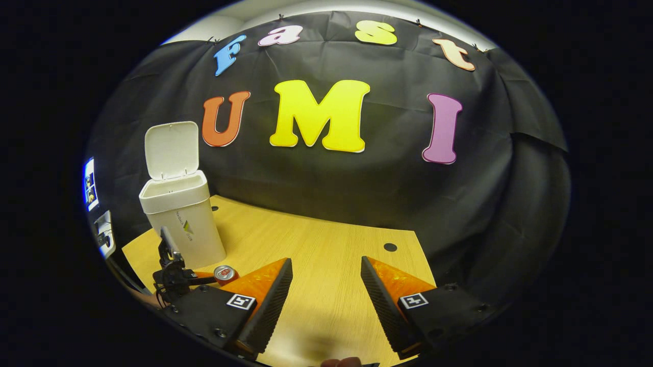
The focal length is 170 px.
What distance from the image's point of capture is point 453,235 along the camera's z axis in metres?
0.612

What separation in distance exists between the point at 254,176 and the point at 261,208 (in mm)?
198

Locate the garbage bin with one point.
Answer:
(182, 224)

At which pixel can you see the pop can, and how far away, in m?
(225, 274), 0.258 m

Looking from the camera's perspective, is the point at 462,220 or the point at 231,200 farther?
the point at 231,200

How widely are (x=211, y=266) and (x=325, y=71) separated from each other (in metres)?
0.881

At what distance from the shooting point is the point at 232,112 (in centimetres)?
58.6

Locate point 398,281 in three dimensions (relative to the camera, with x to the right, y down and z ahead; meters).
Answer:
(0.051, 0.077, 0.093)

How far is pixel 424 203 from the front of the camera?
0.596 metres

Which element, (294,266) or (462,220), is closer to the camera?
(294,266)

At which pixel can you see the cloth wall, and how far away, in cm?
[356, 193], 63.6 cm

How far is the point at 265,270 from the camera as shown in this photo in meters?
0.114

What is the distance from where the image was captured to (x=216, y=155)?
2.212 feet

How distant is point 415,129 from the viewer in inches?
19.28

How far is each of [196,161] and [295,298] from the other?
1.897ft

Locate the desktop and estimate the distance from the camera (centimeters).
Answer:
(316,244), 57.5 centimeters

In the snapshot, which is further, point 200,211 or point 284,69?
point 284,69

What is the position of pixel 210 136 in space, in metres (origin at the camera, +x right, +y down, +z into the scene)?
(-0.603, -0.300, 0.649)

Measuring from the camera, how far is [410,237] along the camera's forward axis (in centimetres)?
65.1

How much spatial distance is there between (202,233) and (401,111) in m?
0.762

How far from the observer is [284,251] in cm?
51.8
